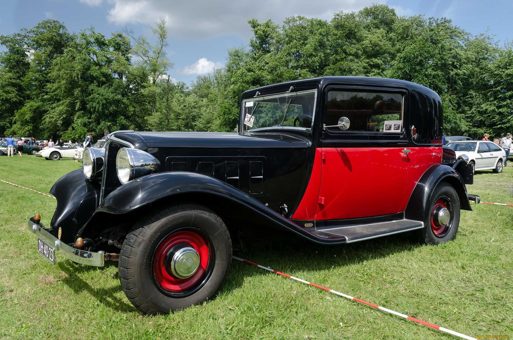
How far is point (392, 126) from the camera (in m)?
4.008
